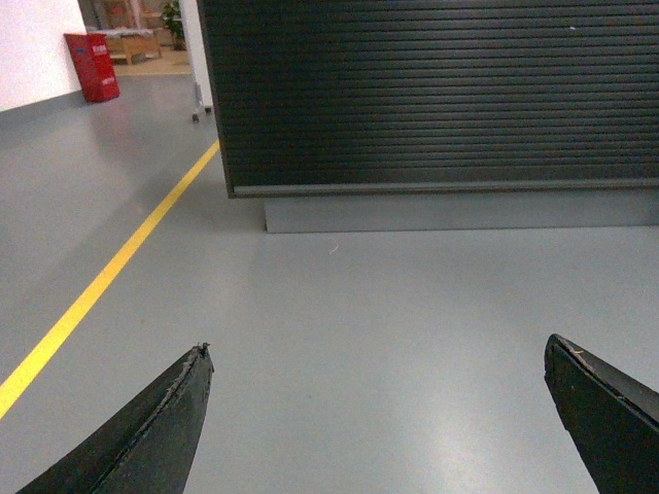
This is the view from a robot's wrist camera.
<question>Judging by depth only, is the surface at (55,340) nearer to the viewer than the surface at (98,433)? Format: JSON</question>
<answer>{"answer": false}</answer>
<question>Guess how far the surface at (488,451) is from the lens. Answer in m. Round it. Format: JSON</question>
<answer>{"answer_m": 0.69}</answer>
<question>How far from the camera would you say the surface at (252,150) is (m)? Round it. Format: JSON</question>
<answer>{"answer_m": 1.19}</answer>
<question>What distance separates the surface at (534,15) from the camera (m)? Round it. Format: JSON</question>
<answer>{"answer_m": 1.02}</answer>
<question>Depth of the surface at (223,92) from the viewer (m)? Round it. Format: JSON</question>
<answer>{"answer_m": 1.11}</answer>
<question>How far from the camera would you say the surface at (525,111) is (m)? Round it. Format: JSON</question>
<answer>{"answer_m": 1.14}</answer>
